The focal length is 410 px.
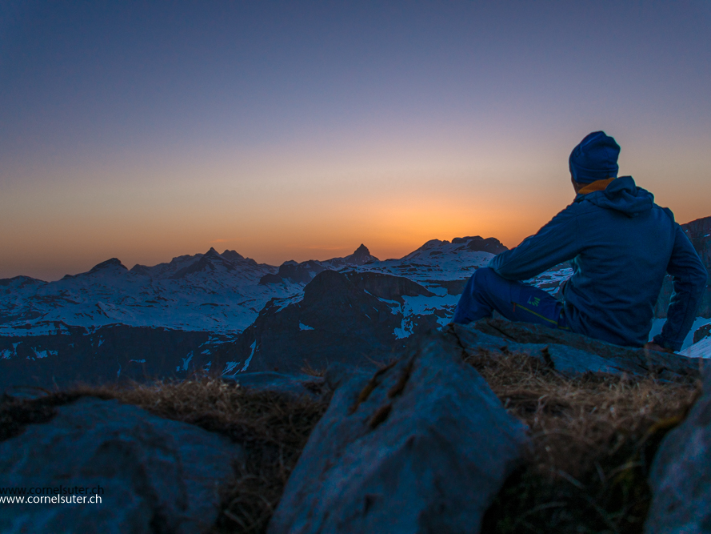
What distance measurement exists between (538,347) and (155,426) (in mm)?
3876

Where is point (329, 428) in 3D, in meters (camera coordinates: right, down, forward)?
(-0.17, 1.04, 2.63)

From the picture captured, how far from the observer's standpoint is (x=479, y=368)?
13.6ft

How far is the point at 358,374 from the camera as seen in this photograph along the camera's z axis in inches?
144

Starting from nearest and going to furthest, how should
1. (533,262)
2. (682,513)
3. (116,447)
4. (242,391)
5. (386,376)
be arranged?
1. (682,513)
2. (116,447)
3. (386,376)
4. (242,391)
5. (533,262)

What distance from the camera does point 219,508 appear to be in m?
2.37

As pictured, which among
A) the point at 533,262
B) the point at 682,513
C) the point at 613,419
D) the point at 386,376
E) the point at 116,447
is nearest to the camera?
the point at 682,513

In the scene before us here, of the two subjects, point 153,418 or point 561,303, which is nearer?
point 153,418

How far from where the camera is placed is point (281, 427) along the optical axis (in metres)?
3.30

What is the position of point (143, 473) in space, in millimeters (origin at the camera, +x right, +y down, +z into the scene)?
(-1195, 1171, 2344)

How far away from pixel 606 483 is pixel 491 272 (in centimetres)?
408

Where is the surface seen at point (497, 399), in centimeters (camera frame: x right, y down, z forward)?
(86, 81, 243)

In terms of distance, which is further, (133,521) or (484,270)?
(484,270)

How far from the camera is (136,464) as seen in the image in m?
2.35

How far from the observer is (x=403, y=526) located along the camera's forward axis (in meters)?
1.56

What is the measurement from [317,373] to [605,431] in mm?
3507

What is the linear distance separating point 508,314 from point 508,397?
9.93 ft

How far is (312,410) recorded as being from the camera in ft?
11.4

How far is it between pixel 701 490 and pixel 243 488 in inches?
89.0

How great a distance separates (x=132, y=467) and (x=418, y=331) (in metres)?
1.88

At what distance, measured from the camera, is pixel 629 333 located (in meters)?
5.12

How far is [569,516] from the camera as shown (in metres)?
1.56

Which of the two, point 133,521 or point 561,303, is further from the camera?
point 561,303
